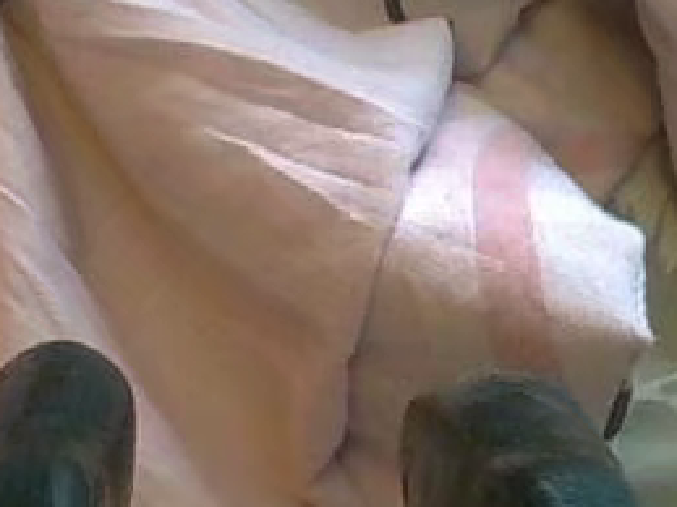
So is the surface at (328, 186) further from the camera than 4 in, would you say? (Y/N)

Y

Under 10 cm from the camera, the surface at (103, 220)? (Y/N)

N

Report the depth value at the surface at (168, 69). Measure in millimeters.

About 215 mm

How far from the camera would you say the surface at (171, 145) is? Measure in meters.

About 0.213 m

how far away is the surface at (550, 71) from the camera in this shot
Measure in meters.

About 0.275 m

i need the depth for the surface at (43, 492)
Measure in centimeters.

About 7.1 cm

